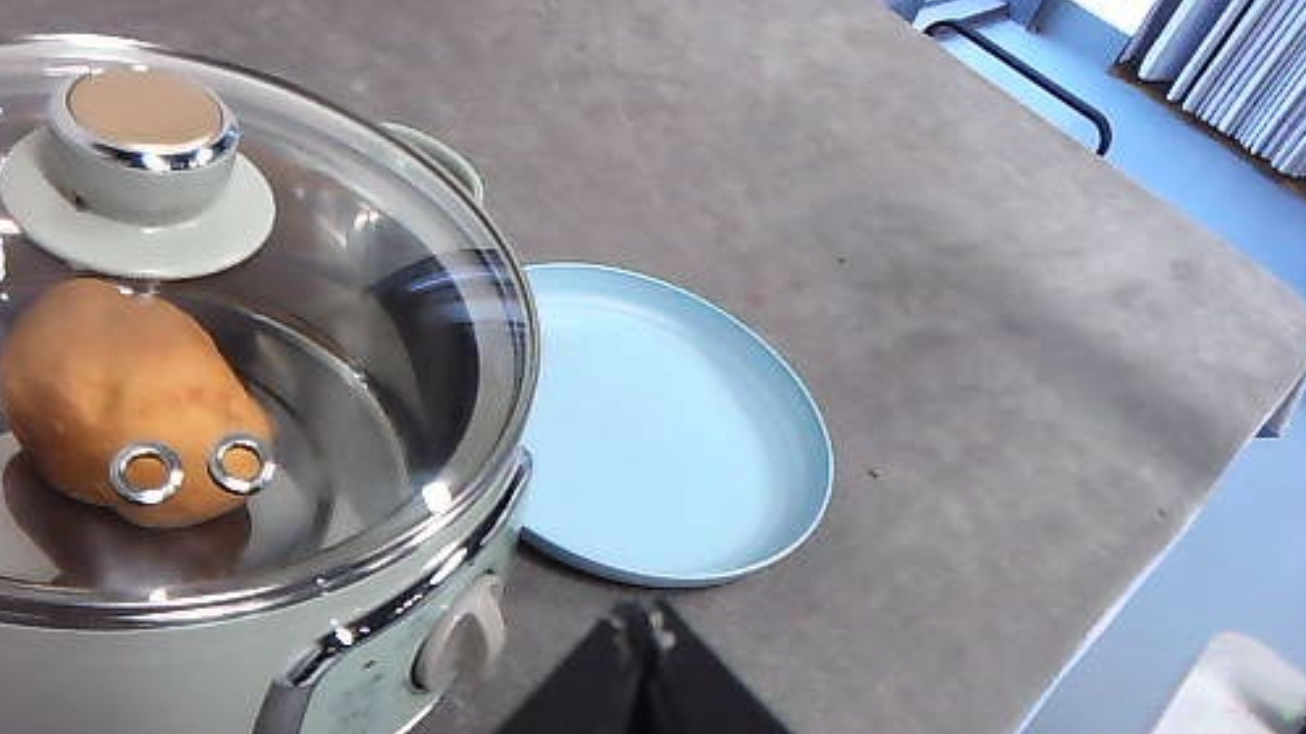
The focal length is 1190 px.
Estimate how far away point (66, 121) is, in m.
0.307
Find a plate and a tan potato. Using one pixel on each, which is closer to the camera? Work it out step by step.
Plate: at (677, 439), depth ≈ 57.3 cm
Tan potato: at (106, 370), depth ≈ 36.4 cm
Depths: 36.4 < 57.3
Closer: tan potato
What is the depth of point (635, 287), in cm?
62.6
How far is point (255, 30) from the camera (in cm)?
72.0
